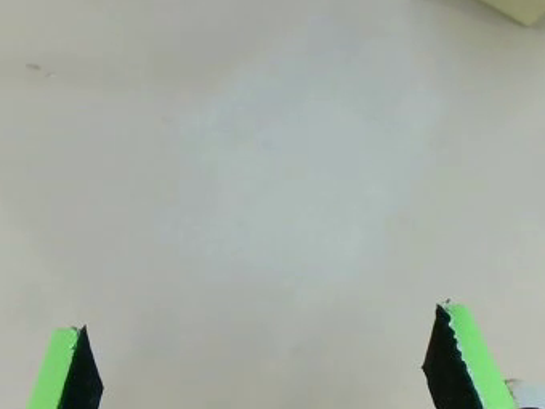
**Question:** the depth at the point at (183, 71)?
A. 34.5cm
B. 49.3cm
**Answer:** A

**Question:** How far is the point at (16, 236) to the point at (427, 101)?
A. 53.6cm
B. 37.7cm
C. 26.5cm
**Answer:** C

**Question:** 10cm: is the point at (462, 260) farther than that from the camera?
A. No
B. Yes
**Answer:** B

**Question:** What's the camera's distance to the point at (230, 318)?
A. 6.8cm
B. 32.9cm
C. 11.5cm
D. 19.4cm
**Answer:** B

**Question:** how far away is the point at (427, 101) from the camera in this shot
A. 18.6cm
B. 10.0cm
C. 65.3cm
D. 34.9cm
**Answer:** D

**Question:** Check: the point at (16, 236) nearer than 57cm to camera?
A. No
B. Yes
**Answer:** B

